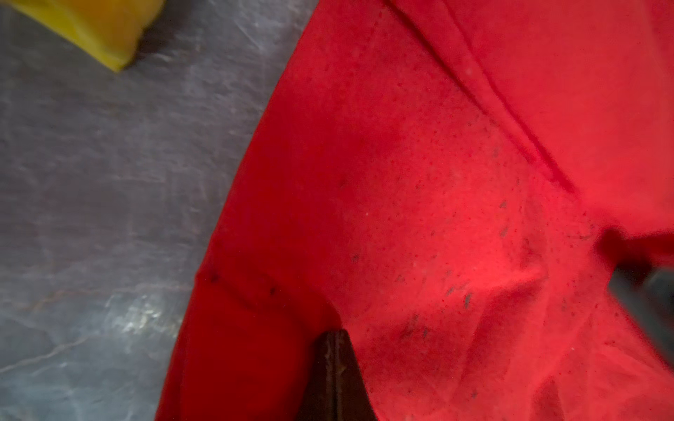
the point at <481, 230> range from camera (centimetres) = 10.4
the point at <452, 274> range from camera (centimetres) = 10.4
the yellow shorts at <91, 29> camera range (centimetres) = 5.0
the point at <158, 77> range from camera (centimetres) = 7.1
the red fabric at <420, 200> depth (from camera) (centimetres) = 9.6
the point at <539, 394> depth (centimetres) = 12.1
